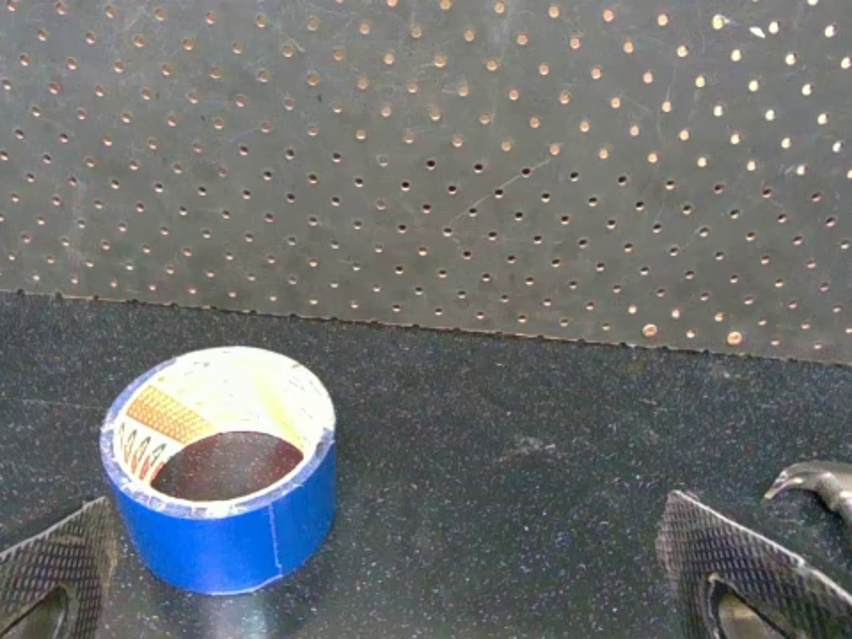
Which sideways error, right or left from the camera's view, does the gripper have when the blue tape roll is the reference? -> right
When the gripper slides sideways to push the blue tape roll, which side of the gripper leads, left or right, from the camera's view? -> left
